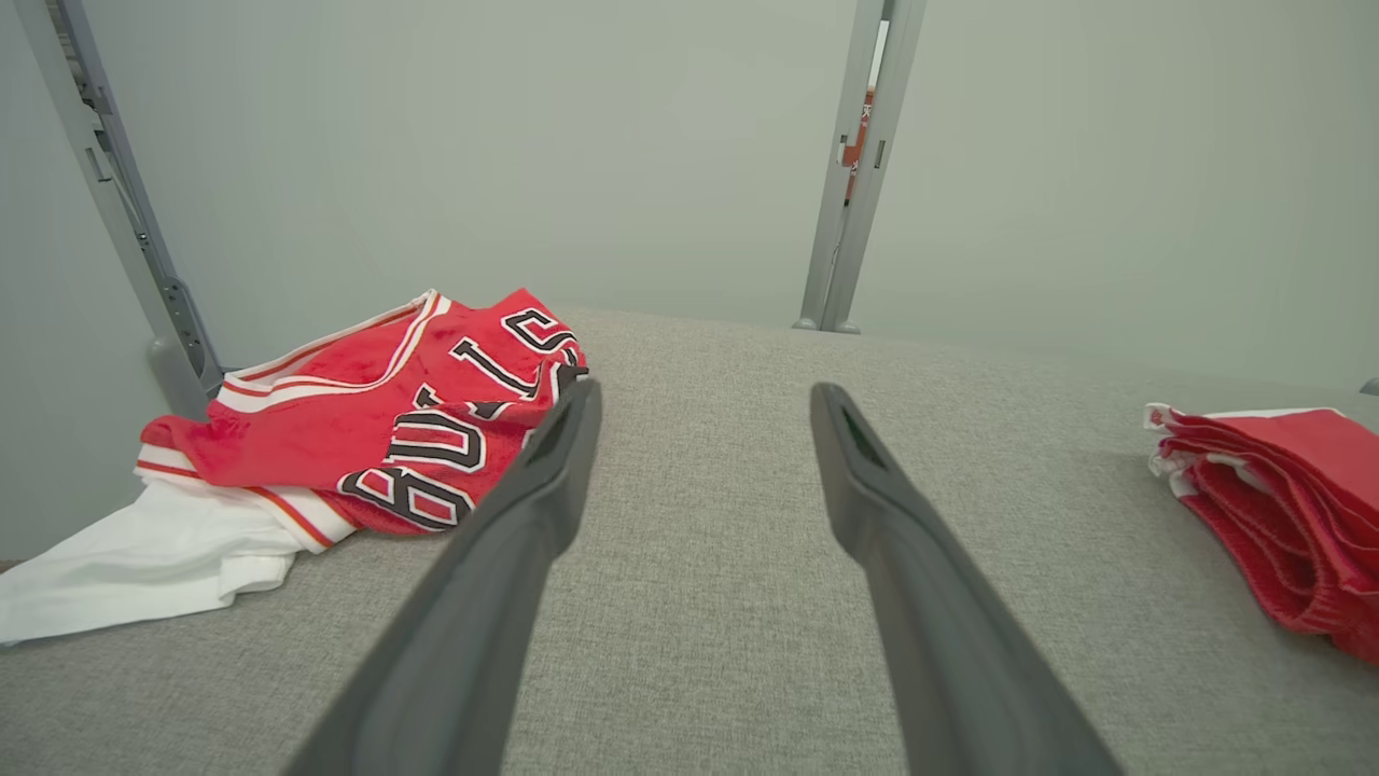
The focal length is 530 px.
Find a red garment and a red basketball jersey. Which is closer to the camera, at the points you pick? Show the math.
Red garment: pixel (1271, 472), depth ≈ 23.1 cm
Red basketball jersey: pixel (366, 432), depth ≈ 26.2 cm
Compare the depths: 23.1 < 26.2
Closer to the camera: red garment
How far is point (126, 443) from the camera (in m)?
0.575
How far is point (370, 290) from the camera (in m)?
0.792
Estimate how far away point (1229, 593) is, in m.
0.237
